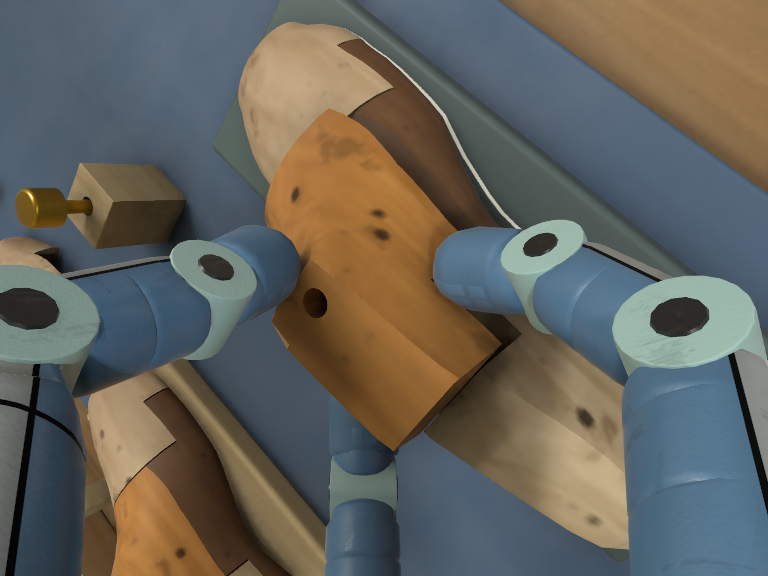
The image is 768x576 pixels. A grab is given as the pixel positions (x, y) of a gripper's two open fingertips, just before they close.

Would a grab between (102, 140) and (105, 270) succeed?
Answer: Yes

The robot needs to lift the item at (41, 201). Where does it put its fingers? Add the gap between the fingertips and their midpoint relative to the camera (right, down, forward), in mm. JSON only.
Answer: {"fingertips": [[90, 162], [100, 247]], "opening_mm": 38, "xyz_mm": [-131, -38, 257]}

